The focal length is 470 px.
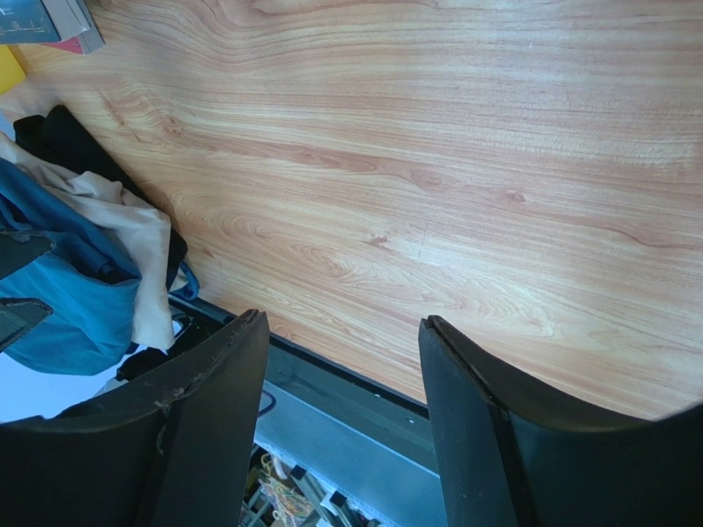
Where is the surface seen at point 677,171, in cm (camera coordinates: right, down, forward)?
(12.5, -3.5, 18.1)

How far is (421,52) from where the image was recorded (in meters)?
0.209

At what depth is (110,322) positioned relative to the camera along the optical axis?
0.503m

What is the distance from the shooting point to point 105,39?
1.154ft

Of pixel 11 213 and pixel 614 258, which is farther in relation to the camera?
pixel 11 213

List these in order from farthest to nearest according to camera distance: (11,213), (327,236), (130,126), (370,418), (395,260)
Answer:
(370,418), (11,213), (130,126), (327,236), (395,260)

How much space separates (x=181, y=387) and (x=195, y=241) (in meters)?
0.466

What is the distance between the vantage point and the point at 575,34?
0.556 ft

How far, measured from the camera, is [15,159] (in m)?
0.509

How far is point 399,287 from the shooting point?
345mm

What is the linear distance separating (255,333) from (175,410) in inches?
2.32

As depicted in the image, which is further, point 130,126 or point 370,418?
point 370,418

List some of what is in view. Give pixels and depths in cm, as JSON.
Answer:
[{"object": "teal-blue shirt", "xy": [68, 291], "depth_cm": 46.5}]

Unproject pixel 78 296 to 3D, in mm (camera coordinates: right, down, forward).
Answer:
(-274, 33, 467)

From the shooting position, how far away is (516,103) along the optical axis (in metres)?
0.200

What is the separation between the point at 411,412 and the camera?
48.4 centimetres

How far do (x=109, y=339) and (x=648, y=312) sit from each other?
520 mm

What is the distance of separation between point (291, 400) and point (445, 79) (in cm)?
57.8
